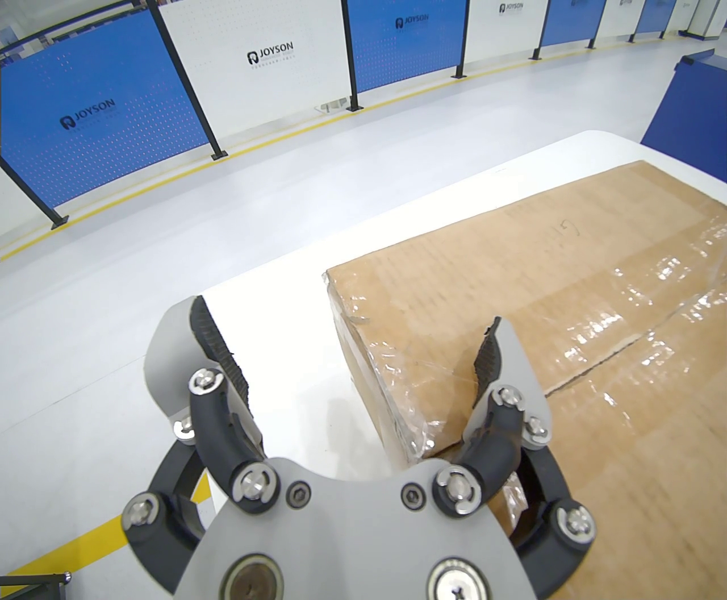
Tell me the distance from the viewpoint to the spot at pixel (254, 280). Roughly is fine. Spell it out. Four hundred two millimetres.
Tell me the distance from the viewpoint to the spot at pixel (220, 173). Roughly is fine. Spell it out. Two thousand one hundred sixty-eight millimetres.
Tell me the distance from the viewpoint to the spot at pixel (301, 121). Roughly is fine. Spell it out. Two thousand six hundred eighteen millimetres.
